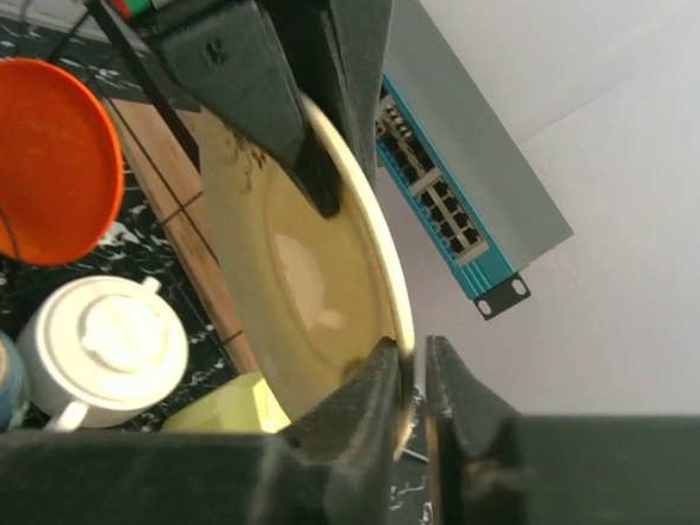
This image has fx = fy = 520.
If this photo were flipped left to right, which half would the white cup appear in, right or left? right
Would the white cup get closer to the centre if the camera's view shifted right? no
